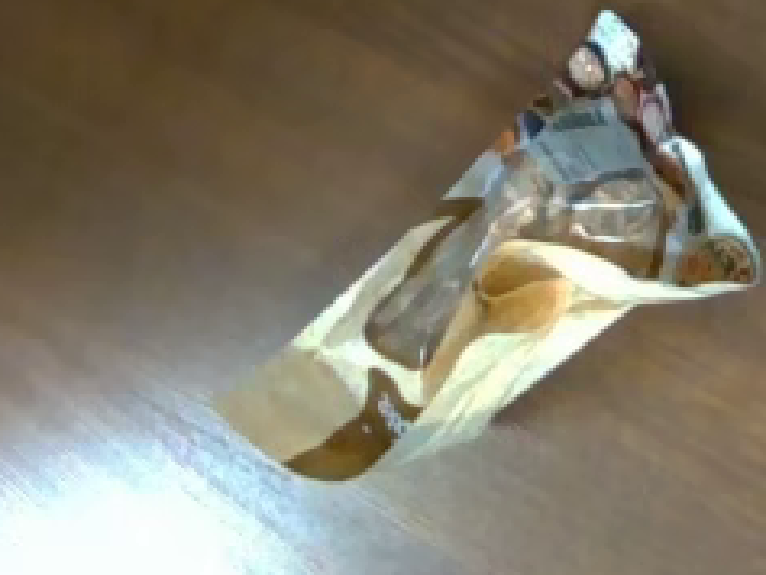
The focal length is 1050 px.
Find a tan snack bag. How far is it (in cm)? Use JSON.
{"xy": [586, 227], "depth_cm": 37.2}
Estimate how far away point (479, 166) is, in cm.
42.9
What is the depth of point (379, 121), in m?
0.458
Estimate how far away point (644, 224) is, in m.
0.367
